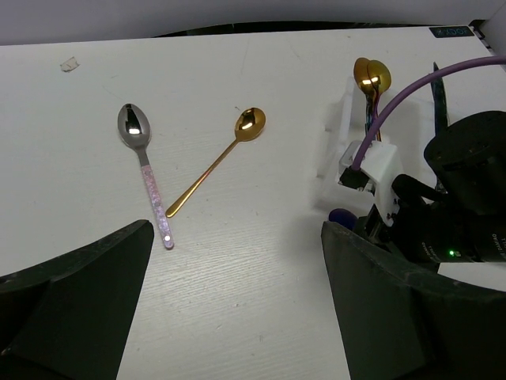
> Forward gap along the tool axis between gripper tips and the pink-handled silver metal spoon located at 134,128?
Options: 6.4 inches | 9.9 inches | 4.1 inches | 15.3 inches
9.9 inches
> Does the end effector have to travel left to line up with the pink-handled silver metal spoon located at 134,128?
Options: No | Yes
Yes
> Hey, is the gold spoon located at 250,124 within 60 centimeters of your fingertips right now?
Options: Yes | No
Yes
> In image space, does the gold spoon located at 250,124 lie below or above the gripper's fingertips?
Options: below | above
above
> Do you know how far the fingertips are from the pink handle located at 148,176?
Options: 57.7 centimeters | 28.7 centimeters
28.7 centimeters
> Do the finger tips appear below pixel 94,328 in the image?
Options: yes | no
no
